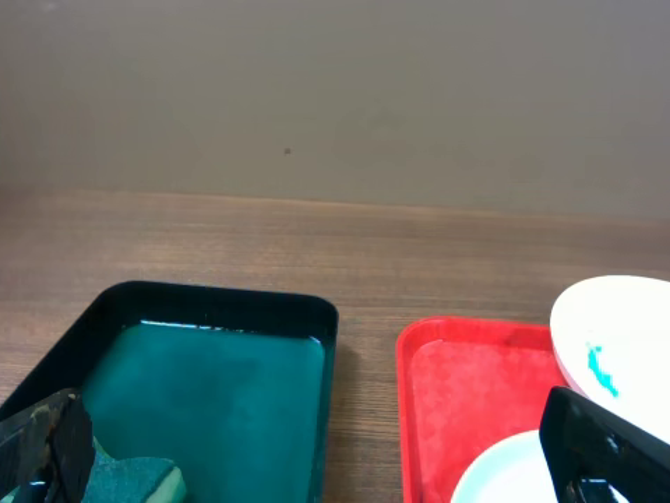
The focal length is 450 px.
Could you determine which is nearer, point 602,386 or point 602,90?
point 602,386

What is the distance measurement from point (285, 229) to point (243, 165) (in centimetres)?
12.3

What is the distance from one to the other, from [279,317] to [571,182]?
1.464 ft

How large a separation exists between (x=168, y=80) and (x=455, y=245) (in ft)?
1.321

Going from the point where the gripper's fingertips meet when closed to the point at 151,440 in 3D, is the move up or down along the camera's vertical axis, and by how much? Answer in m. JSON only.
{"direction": "down", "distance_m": 0.084}

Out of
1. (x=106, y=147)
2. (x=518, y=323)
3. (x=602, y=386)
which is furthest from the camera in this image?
(x=106, y=147)

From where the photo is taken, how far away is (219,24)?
20.46 inches

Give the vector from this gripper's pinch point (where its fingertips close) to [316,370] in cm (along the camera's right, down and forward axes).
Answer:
(-1.0, 5.5, 24.2)

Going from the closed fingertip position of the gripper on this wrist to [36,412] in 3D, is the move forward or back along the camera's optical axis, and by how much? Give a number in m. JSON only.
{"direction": "back", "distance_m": 0.017}

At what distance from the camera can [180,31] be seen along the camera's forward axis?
52.5 cm

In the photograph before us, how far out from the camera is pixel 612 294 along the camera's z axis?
0.388 meters

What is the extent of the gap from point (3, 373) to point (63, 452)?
309mm

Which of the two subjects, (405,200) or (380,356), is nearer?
(380,356)

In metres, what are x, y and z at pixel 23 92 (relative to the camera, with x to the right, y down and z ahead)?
(-0.402, -0.204, 0.563)

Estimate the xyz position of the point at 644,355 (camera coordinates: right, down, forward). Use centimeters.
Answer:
(24.6, 8.3, 36.7)

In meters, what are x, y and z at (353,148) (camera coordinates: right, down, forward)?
(0.024, -0.132, 0.587)

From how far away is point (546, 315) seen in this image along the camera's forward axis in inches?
16.59

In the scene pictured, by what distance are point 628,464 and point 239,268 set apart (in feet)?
1.371

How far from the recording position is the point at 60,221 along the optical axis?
0.533 meters

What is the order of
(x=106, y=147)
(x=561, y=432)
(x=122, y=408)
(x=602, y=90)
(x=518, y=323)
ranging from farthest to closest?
(x=106, y=147)
(x=602, y=90)
(x=518, y=323)
(x=122, y=408)
(x=561, y=432)

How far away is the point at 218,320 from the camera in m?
0.373

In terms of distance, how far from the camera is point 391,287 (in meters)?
0.449

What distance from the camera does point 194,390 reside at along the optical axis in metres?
0.314

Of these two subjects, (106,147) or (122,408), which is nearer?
(122,408)

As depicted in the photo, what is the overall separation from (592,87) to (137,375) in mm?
572

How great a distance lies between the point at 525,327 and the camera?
1.227ft

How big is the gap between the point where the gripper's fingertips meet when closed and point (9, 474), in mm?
54
